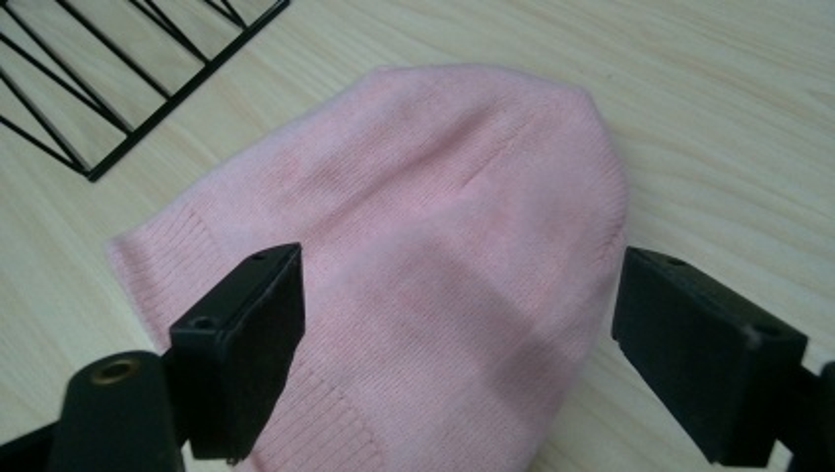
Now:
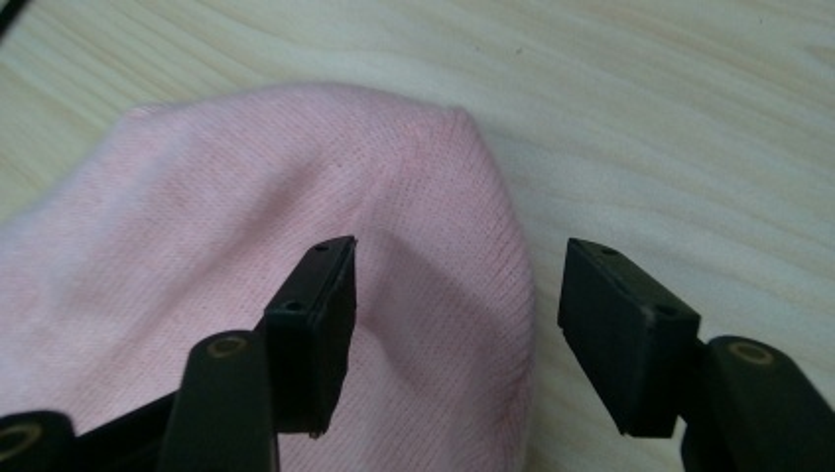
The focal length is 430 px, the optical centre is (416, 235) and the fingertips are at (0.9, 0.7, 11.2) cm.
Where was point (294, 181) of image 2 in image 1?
[475, 117]
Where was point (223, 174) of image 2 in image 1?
[435, 105]
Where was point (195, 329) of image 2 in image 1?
[381, 212]
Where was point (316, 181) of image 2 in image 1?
[487, 120]
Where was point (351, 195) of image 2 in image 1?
[510, 130]
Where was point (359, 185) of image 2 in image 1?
[516, 124]
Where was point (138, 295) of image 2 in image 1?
[360, 177]
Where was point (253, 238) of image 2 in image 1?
[441, 151]
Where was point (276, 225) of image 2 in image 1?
[457, 145]
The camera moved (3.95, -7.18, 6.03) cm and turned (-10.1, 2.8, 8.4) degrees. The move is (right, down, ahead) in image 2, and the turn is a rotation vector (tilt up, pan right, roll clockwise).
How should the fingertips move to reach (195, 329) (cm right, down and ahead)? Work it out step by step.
In image 1: (381, 212)
Lens distortion: small
Corrected for the turn = (381, 212) rotated by (10.1, -2.8, -8.4) degrees = (350, 142)
Disparity in y = 142 - 329 = -187 px
Pixels from centre = 142 - 235 = -93 px
Depth = (focal length × move down - pixels from centre × move ahead) / disparity = (430 × (-7.18) - (-93) × 6.03) / (-187) = (-3087.4 - (-560.79)) / (-187) = -2526.61 / (-187) = 13.5 cm
Right of the camera = (x - centre x) × depth / focal length = (195 - 416) × 13.5 / 430 = -6.9 cm
Down from the camera = (y - centre y) × depth / focal length = (329 - 235) × 13.5 / 430 = 3.0 cm
Offset = (right, down, depth) - fingertips = (-6.9, 3.0, 13.5) - (0.9, 0.7, 11.2) = (-7.8, 2.3, 2.3) cm
Between the fingers? no
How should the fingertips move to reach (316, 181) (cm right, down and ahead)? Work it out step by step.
In image 1: (487, 120)
Lens distortion: small
Corrected for the turn = (487, 120) rotated by (10.1, -2.8, -8.4) degrees = (445, 27)
Disparity in y = 27 - 181 = -154 px
Pixels from centre = 27 - 235 = -208 px
Depth = (focal length × move down - pixels from centre × move ahead) / disparity = (430 × (-7.18) - (-208) × 6.03) / (-154) = (-3087.4 - (-1254.24)) / (-154) = -1833.16 / (-154) = 11.9 cm
Right of the camera = (x - centre x) × depth / focal length = (316 - 416) × 11.9 / 430 = -2.8 cm
Down from the camera = (y - centre y) × depth / focal length = (181 - 235) × 11.9 / 430 = -1.5 cm
Offset = (right, down, depth) - fingertips = (-2.8, -1.5, 11.9) - (0.9, 0.7, 11.2) = (-3.7, -2.2, 0.7) cm
Between the fingers? no
